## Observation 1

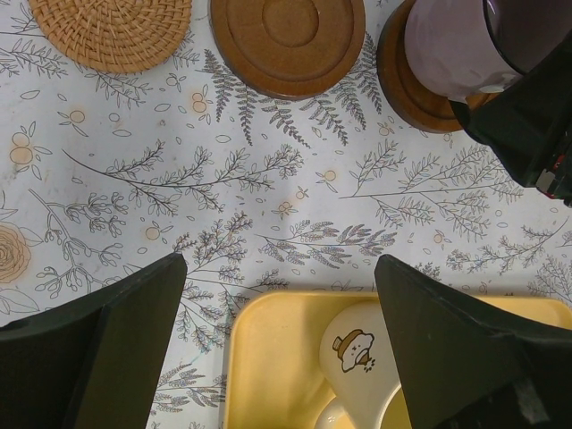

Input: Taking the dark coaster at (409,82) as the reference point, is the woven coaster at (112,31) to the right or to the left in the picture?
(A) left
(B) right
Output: A
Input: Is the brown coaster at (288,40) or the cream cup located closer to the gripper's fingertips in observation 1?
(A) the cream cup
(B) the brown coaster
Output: A
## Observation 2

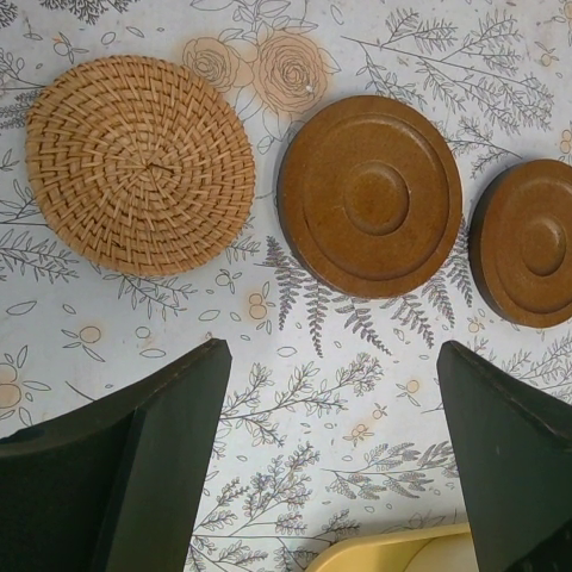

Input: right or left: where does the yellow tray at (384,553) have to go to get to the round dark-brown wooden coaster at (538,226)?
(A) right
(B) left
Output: A
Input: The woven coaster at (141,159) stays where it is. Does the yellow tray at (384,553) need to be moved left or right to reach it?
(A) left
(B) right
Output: A
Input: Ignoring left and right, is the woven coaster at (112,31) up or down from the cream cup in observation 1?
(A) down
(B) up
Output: B
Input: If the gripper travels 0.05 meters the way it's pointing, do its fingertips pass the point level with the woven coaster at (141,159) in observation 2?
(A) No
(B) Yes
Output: A
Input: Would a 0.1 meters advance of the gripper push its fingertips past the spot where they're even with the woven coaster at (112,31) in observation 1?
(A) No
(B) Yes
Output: A
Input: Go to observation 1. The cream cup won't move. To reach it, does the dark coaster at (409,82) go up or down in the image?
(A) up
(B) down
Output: B
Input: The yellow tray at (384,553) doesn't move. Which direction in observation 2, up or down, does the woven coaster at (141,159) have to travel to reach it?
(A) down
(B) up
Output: A
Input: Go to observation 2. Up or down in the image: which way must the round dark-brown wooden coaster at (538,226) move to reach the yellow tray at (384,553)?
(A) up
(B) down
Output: B
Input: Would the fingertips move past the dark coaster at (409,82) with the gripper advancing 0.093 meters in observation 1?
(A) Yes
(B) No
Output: B
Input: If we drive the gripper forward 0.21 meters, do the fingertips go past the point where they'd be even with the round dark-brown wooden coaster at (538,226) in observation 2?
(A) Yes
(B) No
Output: A
